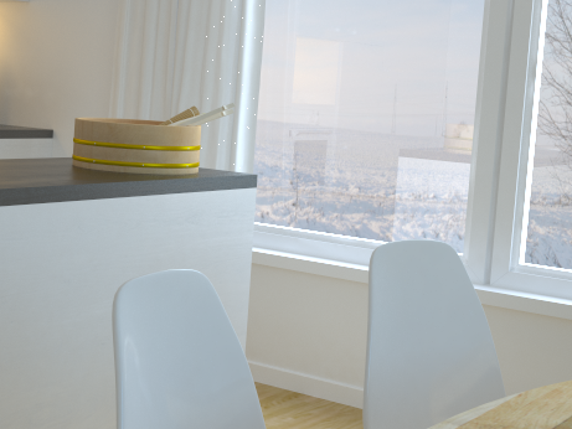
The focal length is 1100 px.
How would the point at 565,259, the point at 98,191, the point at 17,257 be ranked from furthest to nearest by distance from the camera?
the point at 565,259 > the point at 98,191 > the point at 17,257

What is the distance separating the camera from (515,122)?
4023mm

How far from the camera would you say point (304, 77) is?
4488 millimetres

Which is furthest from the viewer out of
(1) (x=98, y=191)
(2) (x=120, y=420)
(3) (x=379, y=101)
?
(3) (x=379, y=101)

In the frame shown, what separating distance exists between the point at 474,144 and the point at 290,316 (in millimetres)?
1010

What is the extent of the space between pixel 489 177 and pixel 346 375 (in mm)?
949

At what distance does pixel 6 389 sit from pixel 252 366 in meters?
2.16

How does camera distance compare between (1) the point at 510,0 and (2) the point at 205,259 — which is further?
(1) the point at 510,0

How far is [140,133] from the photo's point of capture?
9.96 ft

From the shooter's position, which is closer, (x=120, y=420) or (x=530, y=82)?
(x=120, y=420)

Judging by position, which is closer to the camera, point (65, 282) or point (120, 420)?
point (120, 420)

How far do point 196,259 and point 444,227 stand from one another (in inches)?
55.6

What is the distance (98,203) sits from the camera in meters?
2.69

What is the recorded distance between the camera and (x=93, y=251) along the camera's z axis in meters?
2.70

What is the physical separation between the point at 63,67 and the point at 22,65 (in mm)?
270

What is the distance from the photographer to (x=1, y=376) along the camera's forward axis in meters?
2.47

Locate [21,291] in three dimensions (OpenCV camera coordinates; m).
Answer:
(-0.61, 0.18, 2.49)

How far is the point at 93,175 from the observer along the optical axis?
2885 millimetres

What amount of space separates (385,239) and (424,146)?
15.6 inches

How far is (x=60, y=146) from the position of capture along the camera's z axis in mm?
5076

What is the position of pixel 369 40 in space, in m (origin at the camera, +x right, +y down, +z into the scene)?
(0.32, -0.68, 4.33)

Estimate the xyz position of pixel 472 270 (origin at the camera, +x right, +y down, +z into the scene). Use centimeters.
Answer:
(67, 20, 414)

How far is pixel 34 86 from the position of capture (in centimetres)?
514
